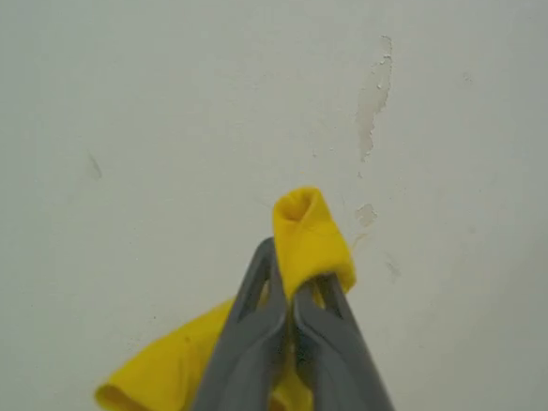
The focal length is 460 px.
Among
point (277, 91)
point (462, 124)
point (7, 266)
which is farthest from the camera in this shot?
point (462, 124)

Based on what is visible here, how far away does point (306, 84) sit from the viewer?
299mm

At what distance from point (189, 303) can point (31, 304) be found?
85 mm

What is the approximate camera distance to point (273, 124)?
0.295m

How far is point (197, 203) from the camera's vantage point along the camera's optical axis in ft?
0.931

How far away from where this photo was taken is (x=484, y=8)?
334 millimetres

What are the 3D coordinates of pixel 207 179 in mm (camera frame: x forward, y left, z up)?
(284, 40, 16)

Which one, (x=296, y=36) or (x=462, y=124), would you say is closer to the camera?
(x=296, y=36)

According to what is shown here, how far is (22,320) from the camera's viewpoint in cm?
26.0

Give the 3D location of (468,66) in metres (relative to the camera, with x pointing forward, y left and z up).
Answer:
(0.334, -0.146, 0.105)

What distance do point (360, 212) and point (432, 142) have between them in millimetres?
76

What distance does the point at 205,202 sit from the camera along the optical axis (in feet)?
0.935

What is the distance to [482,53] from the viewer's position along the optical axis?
0.337 metres

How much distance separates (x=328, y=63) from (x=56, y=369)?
0.802ft

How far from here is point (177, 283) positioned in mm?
284

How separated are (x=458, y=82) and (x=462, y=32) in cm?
3.7

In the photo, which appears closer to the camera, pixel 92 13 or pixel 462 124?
pixel 92 13

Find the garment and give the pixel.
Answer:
(154, 388)
